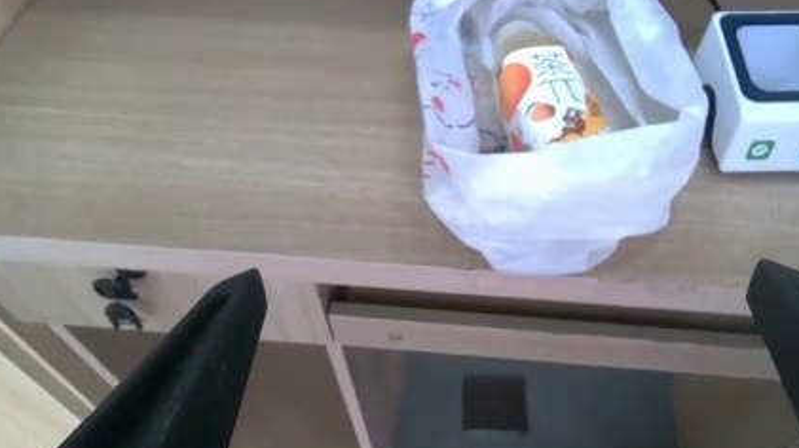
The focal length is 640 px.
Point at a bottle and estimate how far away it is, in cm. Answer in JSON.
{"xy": [553, 112], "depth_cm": 41.8}
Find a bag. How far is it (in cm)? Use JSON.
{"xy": [545, 205], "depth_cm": 37.0}
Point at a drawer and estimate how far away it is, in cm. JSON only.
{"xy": [42, 291], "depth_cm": 51.4}
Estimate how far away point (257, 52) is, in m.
0.550
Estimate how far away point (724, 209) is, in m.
0.457
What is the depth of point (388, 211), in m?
0.450
